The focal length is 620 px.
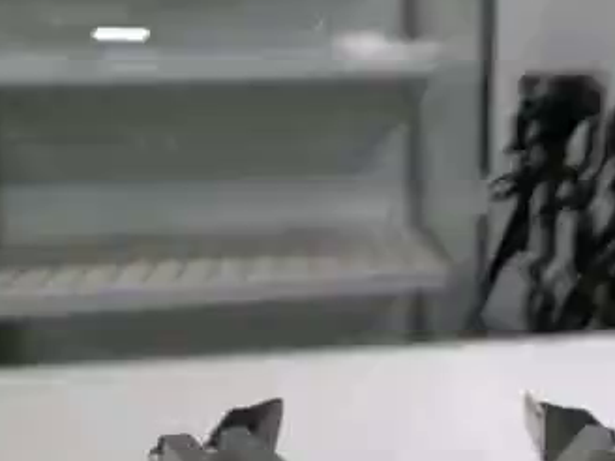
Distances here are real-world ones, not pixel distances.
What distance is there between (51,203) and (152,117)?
28.6cm

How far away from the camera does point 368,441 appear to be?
0.449 meters

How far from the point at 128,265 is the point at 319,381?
0.715 metres

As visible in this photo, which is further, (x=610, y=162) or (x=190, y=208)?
(x=190, y=208)

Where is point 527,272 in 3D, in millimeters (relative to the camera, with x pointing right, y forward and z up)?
(464, 1260, -89)

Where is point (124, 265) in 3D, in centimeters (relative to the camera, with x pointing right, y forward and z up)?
(-33.3, 117.8, -6.6)

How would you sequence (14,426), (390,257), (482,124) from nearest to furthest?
(14,426), (482,124), (390,257)

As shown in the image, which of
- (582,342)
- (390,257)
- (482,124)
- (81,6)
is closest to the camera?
(582,342)

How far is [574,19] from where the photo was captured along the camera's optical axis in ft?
5.092

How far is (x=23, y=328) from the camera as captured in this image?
1.390 m

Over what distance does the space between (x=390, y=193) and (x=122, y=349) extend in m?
0.690

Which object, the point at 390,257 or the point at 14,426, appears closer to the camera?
the point at 14,426

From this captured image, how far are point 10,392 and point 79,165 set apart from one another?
2.868ft

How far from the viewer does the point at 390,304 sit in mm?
1398

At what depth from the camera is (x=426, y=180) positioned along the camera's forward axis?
124.2cm

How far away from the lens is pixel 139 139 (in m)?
1.360

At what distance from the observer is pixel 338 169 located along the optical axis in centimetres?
138.5

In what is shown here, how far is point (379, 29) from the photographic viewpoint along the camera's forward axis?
1.365 m

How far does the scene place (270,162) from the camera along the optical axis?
137.8cm

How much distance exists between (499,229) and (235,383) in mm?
972

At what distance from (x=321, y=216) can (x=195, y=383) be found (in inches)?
34.18

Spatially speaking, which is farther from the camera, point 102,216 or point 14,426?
point 102,216

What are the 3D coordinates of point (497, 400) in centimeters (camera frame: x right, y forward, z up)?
(15.8, 49.3, -14.1)
